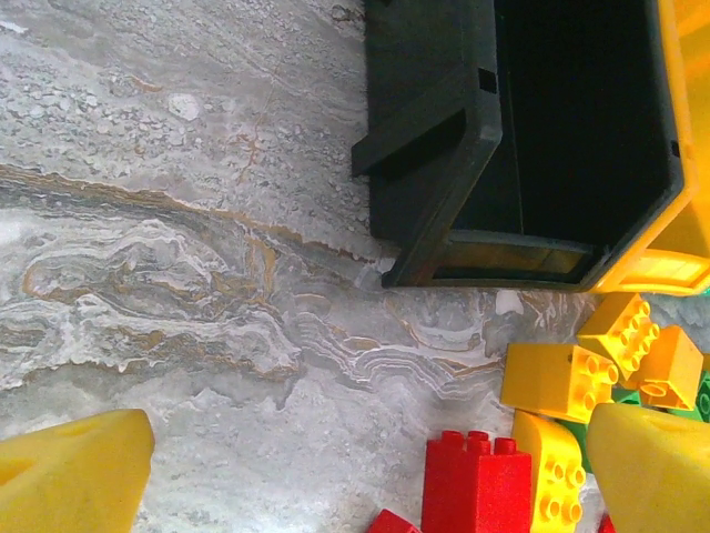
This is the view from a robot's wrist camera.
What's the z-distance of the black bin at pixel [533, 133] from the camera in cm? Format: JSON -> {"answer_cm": 24.1}
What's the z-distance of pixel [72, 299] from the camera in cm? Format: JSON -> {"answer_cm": 13.4}
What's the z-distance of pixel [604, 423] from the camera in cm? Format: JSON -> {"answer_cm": 8.7}
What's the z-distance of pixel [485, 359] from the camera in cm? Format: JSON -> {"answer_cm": 21.9}
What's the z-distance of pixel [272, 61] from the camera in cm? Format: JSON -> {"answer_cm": 18.0}
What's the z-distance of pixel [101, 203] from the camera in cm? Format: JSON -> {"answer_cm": 14.1}
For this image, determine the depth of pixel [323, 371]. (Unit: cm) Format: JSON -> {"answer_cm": 17.3}
